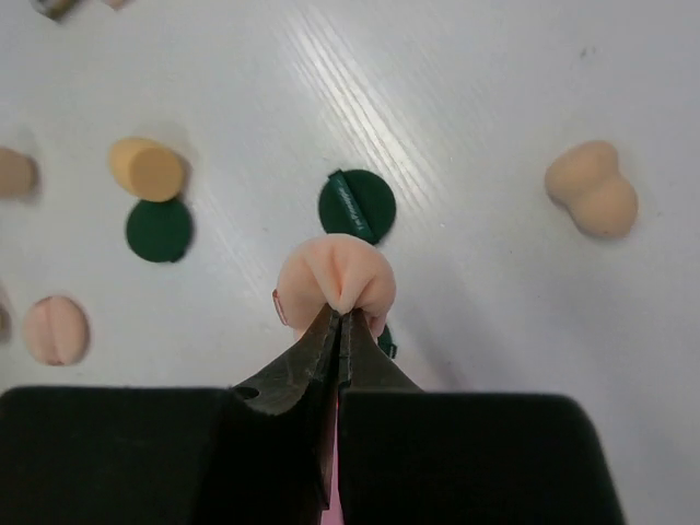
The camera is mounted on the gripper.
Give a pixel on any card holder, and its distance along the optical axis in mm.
Not found
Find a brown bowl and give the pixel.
No brown bowl in view
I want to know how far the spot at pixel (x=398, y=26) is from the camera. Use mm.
275
